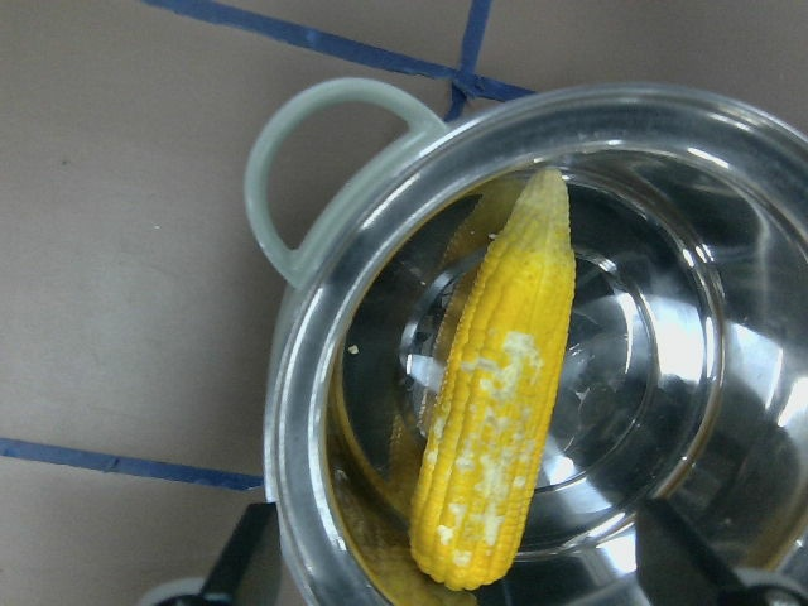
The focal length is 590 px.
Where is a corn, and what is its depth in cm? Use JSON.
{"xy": [493, 413], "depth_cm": 23.4}
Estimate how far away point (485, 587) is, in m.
0.266
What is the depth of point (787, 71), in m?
0.323
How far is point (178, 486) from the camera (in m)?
0.324
